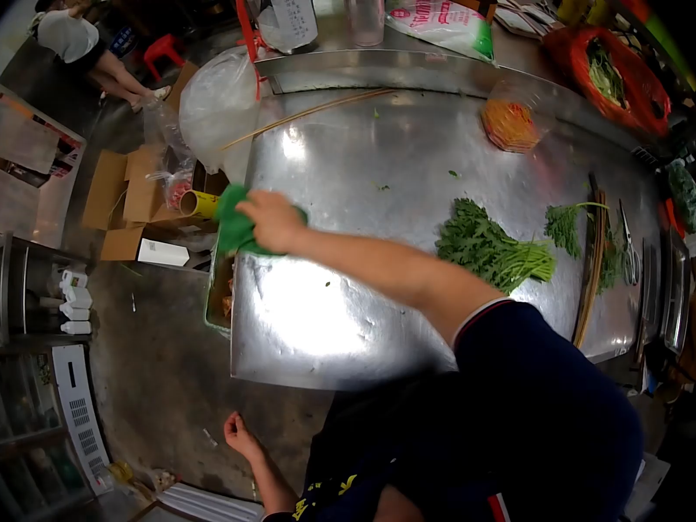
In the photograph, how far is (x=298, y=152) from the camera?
1.541ft

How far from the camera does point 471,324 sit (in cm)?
20.4

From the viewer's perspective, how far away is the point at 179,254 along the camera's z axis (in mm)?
892

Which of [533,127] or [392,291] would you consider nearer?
[392,291]

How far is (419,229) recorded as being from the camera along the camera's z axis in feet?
1.451

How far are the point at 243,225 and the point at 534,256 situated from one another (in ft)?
1.692

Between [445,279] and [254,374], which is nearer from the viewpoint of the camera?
[445,279]

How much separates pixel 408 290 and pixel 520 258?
262 millimetres

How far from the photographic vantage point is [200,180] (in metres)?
0.856

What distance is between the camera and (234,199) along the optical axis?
449mm

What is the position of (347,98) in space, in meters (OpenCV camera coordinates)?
(0.004, -0.345, 0.494)

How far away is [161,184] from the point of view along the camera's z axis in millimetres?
1000

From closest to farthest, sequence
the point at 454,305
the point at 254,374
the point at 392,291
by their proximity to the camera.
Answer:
the point at 454,305 → the point at 392,291 → the point at 254,374

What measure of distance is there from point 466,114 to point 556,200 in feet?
0.887

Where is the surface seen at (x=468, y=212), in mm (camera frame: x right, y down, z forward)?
(201, -79, 408)

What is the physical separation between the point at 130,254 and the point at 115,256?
161 mm

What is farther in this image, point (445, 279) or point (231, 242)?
point (231, 242)

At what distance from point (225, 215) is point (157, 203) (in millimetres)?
892

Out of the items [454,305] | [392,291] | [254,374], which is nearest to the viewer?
[454,305]

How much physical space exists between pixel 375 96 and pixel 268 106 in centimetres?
24.5

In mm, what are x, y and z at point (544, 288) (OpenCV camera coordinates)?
(378, 50, 409)

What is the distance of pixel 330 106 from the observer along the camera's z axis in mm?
489

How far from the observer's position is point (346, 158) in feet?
1.527
